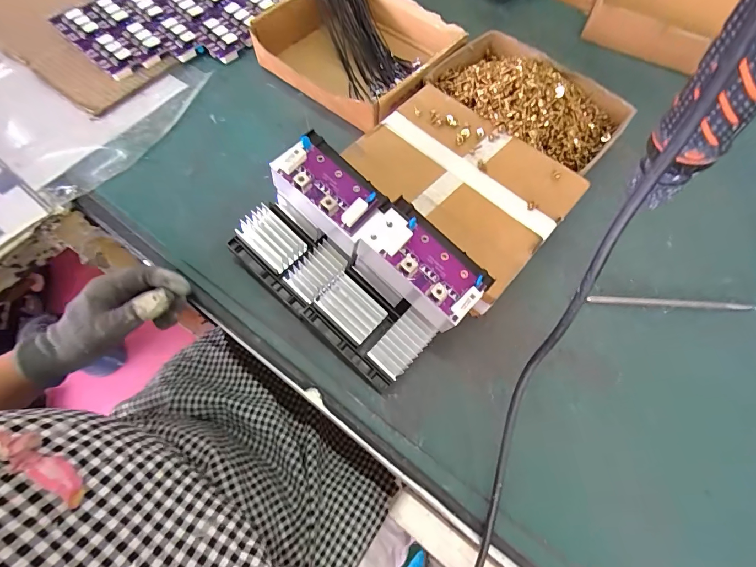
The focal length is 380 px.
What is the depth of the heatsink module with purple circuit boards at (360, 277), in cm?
33.7
